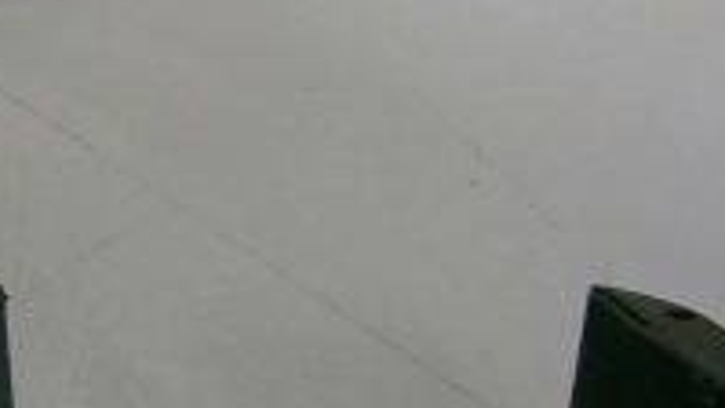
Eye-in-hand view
### Tell me how far into the scene the point at x=628, y=253 sits, measured from the camera. Reply in plain English.
The camera sees the point at x=628, y=253 at a depth of 23.7 cm.

### depth check: the point at x=373, y=220 beyond the point at x=468, y=9?
No

### If I'm looking through this camera, how far away is the point at x=304, y=391? Reply in plain English.
The z-distance from the camera to the point at x=304, y=391 is 17.9 cm.

### The point at x=289, y=74: more than 40 cm from the lens or not?
No

### Need depth of the point at x=271, y=56 from the camera. Reply in plain English.
Relative to the camera, the point at x=271, y=56 sits at a depth of 28.4 cm.

### How far into the scene is the point at x=81, y=85, counting from the camera? Reply in plain English.
The point at x=81, y=85 has a depth from the camera of 25.2 cm.

